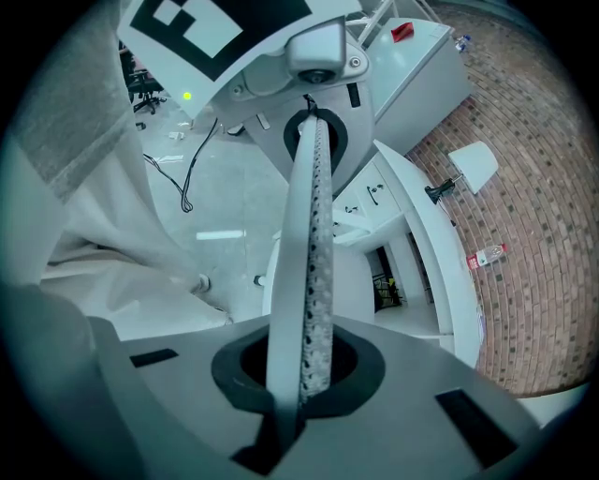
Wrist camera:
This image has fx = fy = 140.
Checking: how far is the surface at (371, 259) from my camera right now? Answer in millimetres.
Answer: 1228 mm
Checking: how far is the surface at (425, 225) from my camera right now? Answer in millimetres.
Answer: 389 mm
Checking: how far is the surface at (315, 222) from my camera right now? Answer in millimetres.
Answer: 70 mm
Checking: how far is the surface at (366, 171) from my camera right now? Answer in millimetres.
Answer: 646 mm
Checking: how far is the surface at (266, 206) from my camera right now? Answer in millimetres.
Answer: 1020 mm
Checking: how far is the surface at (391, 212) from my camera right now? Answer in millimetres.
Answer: 550 mm
